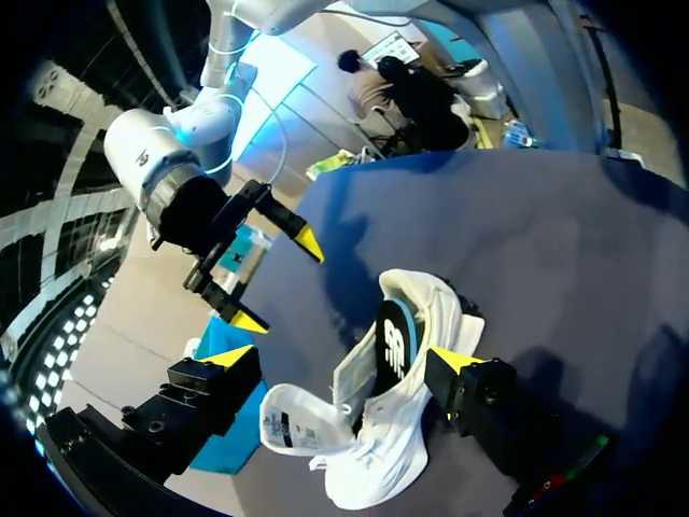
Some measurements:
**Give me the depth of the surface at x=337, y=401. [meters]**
0.181 m

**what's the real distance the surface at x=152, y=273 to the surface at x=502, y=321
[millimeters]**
2801 mm

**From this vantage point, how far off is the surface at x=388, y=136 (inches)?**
70.9 in

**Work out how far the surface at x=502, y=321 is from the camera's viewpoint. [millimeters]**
196 mm

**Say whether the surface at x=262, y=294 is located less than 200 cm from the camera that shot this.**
yes

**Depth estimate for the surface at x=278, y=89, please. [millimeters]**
1325 mm

